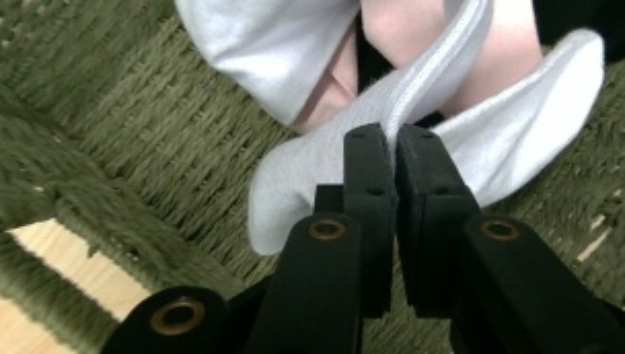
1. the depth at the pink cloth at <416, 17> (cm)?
18.1 centimetres
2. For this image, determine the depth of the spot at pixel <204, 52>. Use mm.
191 millimetres
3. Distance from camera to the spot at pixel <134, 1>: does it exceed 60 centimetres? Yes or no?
no
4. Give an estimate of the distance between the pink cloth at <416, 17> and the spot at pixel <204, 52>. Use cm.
9.0 centimetres
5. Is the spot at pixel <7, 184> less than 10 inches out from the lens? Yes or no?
yes
